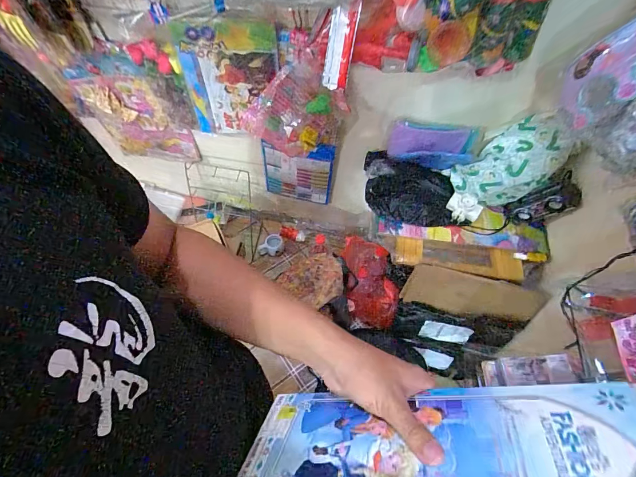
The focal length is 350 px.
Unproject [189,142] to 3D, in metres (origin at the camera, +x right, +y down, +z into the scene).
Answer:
(-0.466, -0.349, 1.257)

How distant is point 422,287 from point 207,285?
793 mm

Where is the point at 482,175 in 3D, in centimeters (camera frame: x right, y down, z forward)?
(42.1, -16.2, 88.6)

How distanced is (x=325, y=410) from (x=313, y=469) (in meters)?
0.062

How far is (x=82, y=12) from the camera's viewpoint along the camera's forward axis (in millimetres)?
872

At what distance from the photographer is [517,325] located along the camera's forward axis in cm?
104.2

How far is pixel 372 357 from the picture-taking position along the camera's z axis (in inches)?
12.85

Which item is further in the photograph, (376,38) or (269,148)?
(269,148)

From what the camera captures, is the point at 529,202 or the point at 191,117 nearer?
the point at 529,202

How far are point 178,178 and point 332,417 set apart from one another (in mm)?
1275

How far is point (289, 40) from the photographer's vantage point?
0.840m

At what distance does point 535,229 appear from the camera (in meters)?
0.954

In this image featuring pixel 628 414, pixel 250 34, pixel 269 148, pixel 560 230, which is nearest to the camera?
pixel 628 414

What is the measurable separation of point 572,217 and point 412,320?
525 mm

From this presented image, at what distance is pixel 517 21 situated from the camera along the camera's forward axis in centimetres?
59.5

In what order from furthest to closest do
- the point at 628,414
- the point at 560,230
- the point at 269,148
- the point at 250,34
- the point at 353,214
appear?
1. the point at 353,214
2. the point at 269,148
3. the point at 560,230
4. the point at 250,34
5. the point at 628,414

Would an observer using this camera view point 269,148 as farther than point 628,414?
Yes

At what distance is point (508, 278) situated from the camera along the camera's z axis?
0.941 metres

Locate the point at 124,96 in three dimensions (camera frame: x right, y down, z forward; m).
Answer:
(-0.620, -0.457, 1.113)

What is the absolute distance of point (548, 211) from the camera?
2.999 ft

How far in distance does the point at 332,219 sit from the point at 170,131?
0.708m

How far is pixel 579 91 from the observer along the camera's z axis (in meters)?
0.582

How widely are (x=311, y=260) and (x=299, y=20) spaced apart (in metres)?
0.725
